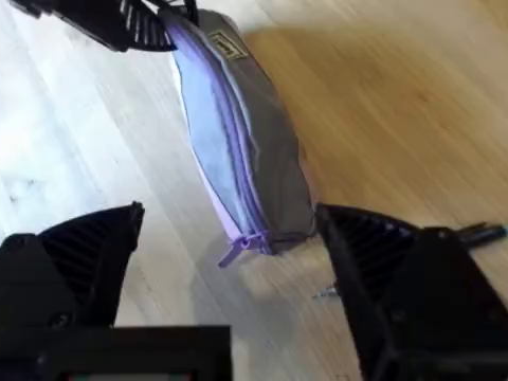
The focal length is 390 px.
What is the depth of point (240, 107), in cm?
26.1
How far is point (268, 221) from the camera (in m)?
0.251
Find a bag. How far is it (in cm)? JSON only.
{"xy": [243, 139], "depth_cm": 25.5}
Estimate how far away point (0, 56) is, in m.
0.453
